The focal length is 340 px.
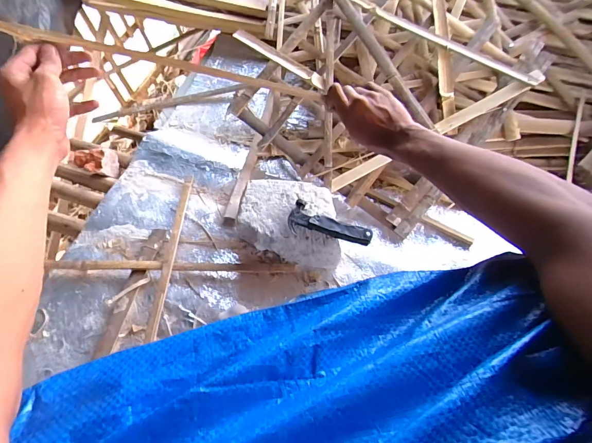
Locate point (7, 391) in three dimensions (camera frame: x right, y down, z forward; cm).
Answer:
(-18.6, 11.0, 22.2)

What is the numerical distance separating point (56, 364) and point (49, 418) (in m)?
0.488

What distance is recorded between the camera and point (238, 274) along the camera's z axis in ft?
2.282

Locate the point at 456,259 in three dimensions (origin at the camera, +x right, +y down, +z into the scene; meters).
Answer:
(0.331, 0.079, 0.707)

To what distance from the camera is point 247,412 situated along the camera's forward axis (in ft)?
0.754

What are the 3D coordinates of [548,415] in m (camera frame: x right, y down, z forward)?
(0.154, 0.119, 0.209)

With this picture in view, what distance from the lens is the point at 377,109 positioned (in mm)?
470

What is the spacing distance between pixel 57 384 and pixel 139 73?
1.780 m

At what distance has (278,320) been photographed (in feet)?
0.935

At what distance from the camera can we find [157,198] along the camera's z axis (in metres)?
0.799

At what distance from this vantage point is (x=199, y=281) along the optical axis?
2.272 feet

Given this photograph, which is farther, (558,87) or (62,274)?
(558,87)

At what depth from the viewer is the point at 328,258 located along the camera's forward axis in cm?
65.2

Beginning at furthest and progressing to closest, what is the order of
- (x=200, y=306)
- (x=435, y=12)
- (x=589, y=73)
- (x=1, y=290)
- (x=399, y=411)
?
(x=589, y=73) > (x=435, y=12) > (x=200, y=306) > (x=1, y=290) > (x=399, y=411)

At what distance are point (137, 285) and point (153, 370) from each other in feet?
1.575

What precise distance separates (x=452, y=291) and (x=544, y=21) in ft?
2.647

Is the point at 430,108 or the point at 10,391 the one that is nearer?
the point at 10,391

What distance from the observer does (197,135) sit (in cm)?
92.2

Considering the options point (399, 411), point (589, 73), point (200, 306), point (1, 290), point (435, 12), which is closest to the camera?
point (399, 411)

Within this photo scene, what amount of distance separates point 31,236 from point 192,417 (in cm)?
21.8

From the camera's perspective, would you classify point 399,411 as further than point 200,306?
No

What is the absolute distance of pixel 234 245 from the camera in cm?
73.4

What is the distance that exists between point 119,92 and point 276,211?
1.267m
